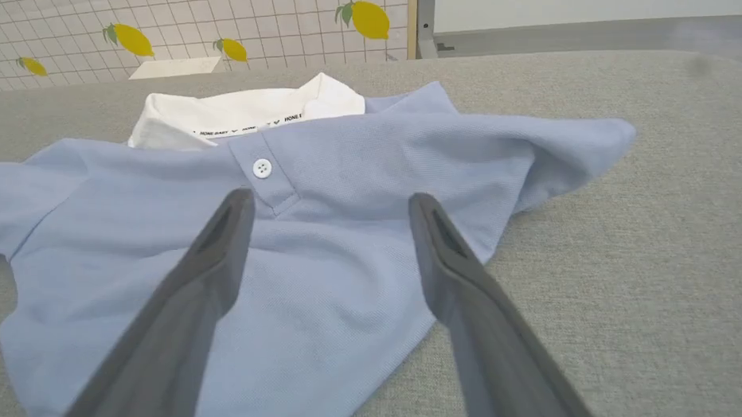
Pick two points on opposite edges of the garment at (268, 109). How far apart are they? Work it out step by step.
Physical size ~ 19.4 cm
Endpoints: (135, 126), (363, 98)
Apparent size = sqrt((363 - 135)**2 + (126 - 98)**2) = 230 px
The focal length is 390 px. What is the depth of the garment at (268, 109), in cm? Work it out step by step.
Distance from the camera = focal length * physical size / apparent size = 390 * 19.4 / 230 = 32.9 cm
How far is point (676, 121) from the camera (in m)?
0.292
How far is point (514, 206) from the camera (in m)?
0.202
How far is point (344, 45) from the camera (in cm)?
91.8
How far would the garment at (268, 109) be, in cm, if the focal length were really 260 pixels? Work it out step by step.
Distance from the camera = focal length * physical size / apparent size = 260 * 19.4 / 230 = 21.9 cm
